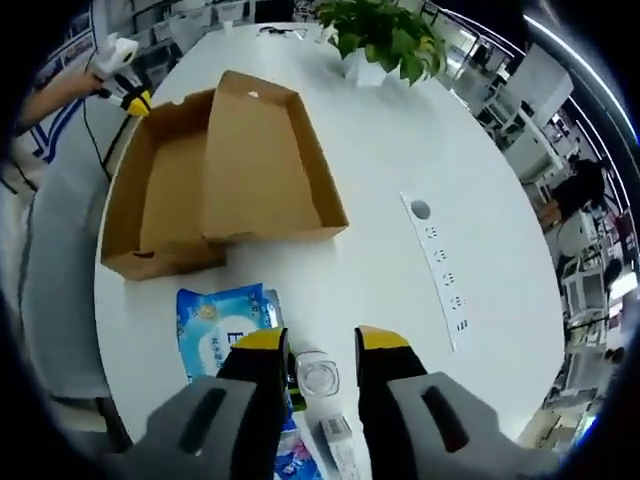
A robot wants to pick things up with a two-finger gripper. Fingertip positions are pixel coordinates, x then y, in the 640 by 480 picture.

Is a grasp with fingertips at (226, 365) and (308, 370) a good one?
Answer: No

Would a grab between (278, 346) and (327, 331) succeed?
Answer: No

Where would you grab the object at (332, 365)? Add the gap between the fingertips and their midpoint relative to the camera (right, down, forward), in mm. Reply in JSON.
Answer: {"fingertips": [[282, 370], [344, 367]], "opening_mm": 50, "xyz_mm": [-6, 107, 144]}

